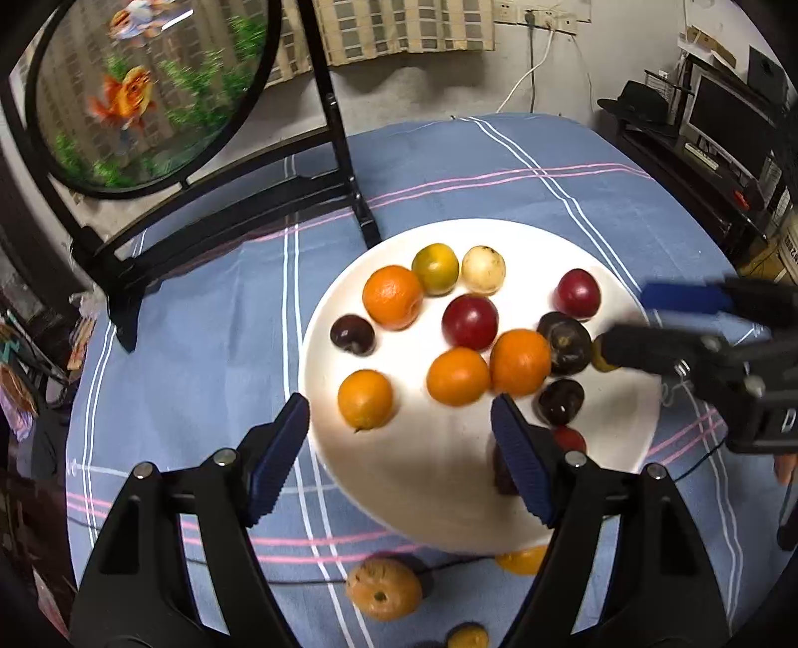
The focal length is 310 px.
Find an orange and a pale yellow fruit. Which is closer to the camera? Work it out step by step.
Orange: at (366, 399), depth ~ 17.5 cm
Pale yellow fruit: at (483, 269), depth ~ 22.4 cm
Depths: 17.5 < 22.4
Answer: orange
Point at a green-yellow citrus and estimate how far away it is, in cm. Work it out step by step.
Location: (436, 268)
Edge pixels: (425, 247), (450, 291)
Span in the image = sqrt((450 - 425)**2 + (291 - 247)**2) = 51 px
Actual span ~ 3.9 cm
Depth = focal length * actual span / span in the image = 310 * 3.9 / 51 = 23.7 cm
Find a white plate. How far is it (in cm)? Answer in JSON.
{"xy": [449, 498], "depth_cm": 15.9}
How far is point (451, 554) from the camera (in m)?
0.147
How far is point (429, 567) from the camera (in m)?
0.143
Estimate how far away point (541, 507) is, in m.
0.063
